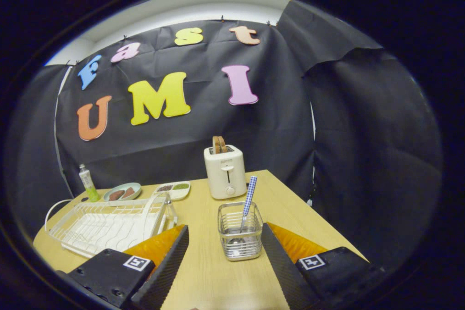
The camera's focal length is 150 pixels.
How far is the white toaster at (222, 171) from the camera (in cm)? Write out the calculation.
Physical span ~ 11.5 cm
Edge pixels: (207, 174), (244, 169)
Span in pixels = sqrt((244 - 207)**2 + (174 - 169)**2) = 37 px
Depth = focal length * physical span / span in pixels = 150 * 11.5 / 37 = 46.6 cm
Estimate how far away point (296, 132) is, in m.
0.758
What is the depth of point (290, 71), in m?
0.646
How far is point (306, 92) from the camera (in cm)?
68.3
